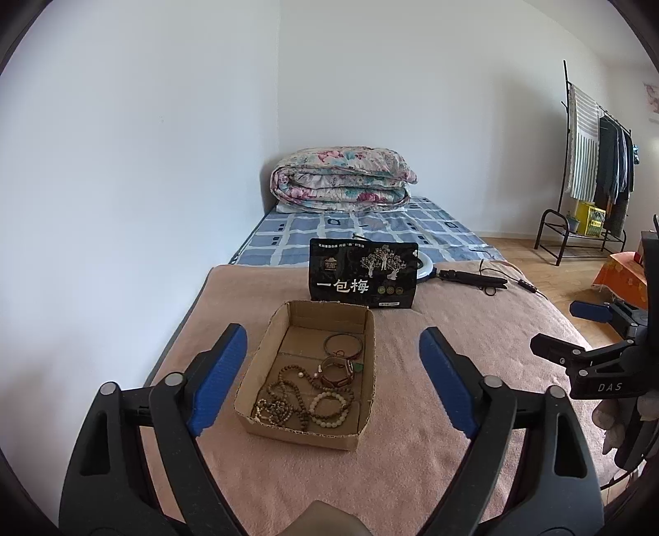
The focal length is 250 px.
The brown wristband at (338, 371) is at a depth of 15.6 in.
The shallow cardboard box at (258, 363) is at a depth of 14.0 in.
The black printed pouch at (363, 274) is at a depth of 21.5 in.
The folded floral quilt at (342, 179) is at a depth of 48.2 in.
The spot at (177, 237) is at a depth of 19.4 in.
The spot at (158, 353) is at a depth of 15.6 in.
